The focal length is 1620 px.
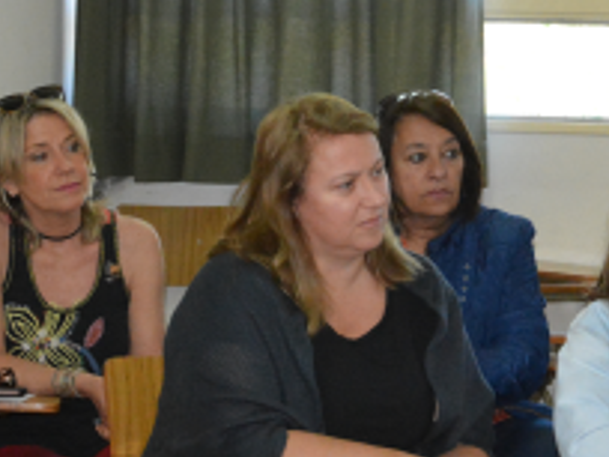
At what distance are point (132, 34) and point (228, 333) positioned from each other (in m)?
3.23

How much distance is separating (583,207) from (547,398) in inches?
42.4

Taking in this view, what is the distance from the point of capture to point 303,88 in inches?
218

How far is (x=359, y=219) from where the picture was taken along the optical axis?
8.87 ft

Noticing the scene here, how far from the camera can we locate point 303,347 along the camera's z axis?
2675 millimetres

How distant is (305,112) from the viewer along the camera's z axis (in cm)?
278

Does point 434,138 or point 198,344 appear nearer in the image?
point 198,344

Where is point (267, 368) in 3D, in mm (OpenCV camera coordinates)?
(-57, 224, 2637)

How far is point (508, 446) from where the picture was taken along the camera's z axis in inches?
145

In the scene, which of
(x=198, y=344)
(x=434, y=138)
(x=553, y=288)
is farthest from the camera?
(x=553, y=288)

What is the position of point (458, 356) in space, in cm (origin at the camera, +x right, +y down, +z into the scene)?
(27, 22, 281)

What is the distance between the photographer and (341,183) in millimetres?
2706

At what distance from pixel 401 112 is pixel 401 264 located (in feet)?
3.55

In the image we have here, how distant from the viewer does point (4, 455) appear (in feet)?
11.7

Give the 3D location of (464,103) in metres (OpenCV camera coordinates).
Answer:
(0.53, -0.42, 5.37)

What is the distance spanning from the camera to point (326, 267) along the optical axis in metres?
2.79

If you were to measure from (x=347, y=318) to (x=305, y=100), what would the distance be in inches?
15.1

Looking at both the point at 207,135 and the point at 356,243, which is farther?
the point at 207,135

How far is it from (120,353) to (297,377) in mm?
1244

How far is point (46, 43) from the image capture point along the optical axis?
5.69 metres

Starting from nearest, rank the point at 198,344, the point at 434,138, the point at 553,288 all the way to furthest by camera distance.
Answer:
the point at 198,344, the point at 434,138, the point at 553,288

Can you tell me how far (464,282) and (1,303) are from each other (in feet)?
3.46

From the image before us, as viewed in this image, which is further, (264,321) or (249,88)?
(249,88)
